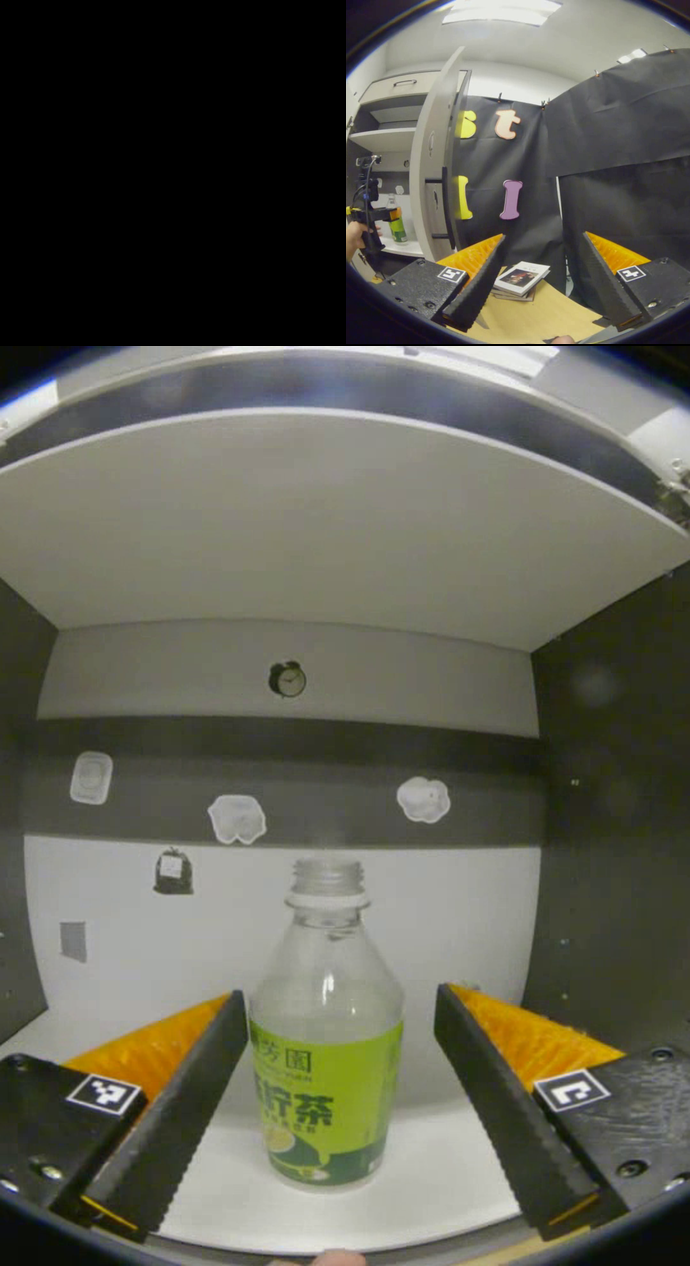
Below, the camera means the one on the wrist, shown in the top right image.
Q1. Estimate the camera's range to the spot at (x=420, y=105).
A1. ~49 cm

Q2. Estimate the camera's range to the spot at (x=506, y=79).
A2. ~136 cm

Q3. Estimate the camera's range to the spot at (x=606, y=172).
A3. ~64 cm

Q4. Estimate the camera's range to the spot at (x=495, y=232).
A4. ~99 cm

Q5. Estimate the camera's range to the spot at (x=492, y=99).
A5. ~113 cm

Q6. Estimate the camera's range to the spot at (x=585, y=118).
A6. ~75 cm

